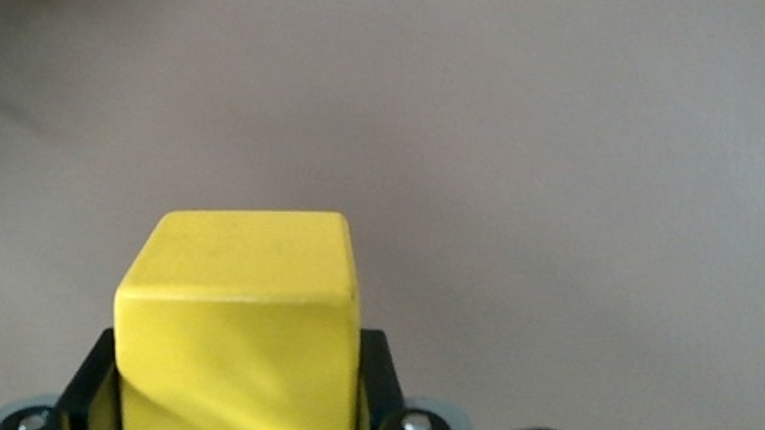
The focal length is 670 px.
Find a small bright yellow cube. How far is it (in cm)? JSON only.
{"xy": [238, 372], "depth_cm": 13.6}
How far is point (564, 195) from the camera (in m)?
0.486
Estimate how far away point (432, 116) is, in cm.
48.1
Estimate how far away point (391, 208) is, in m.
0.503
